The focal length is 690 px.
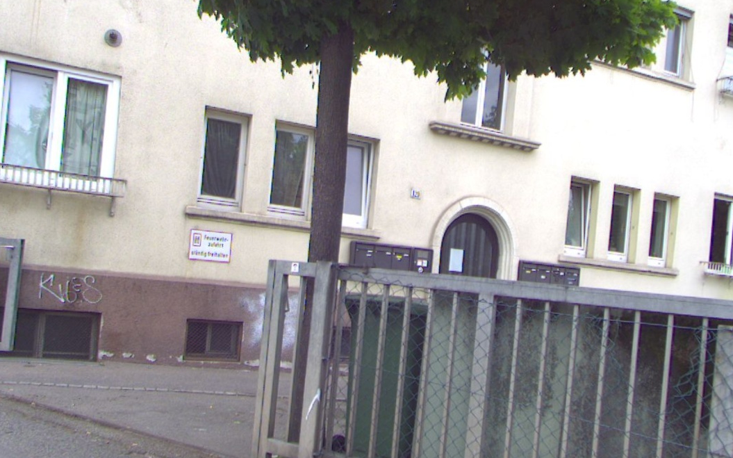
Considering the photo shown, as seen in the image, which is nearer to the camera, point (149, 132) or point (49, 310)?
point (49, 310)

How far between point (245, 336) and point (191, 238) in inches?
50.0

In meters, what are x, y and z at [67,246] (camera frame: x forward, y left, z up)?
(7.37, 3.21, -0.19)

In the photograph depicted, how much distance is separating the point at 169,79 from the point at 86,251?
2069 mm

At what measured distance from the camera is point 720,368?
116 inches

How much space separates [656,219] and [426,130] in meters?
5.03

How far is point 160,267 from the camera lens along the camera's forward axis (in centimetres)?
776

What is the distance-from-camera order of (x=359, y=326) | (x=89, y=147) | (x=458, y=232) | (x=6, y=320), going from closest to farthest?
(x=359, y=326) < (x=6, y=320) < (x=89, y=147) < (x=458, y=232)

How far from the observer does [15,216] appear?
7.17 metres

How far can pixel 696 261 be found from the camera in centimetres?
1139

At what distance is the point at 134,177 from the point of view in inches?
302

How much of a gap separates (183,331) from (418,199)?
345 cm

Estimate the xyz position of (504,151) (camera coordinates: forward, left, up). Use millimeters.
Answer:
(9791, -1955, 1050)

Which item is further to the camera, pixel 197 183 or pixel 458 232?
pixel 458 232

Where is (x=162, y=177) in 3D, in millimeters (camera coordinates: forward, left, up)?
(7821, 2317, 551)

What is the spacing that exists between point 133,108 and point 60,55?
86 centimetres

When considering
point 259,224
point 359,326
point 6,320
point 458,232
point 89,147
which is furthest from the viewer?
point 458,232

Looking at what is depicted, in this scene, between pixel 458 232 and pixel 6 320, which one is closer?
pixel 6 320

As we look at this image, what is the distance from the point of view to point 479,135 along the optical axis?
9438 millimetres

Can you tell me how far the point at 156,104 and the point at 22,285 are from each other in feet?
7.80

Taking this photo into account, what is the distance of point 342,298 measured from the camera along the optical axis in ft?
12.6

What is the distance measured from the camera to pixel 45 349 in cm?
732

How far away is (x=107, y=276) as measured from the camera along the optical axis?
7444mm
